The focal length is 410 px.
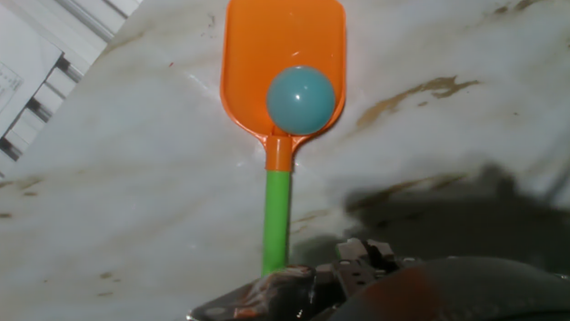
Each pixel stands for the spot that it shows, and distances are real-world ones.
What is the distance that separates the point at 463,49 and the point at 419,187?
12.5cm

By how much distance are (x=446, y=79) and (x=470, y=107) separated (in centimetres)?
3.2

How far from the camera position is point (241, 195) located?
366 mm

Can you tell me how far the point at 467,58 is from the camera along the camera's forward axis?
0.356 metres

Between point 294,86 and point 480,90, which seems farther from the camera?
point 480,90

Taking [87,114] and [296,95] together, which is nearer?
[296,95]

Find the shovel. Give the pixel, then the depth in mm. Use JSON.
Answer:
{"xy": [277, 214], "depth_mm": 338}

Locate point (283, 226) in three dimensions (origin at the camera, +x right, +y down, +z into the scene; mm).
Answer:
(-1, 55, 341)

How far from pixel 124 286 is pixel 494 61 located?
1.250 feet

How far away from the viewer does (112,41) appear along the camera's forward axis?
36.6 centimetres

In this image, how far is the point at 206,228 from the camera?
0.368 metres

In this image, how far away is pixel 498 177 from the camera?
1.173ft

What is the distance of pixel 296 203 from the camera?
364 mm

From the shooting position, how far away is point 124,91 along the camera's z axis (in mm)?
367

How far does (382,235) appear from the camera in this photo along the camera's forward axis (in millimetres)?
362

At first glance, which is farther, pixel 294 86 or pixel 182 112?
pixel 182 112

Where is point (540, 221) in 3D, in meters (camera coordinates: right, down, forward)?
(0.223, 0.053, 0.357)

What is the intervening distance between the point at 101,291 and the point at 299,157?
21.4 centimetres
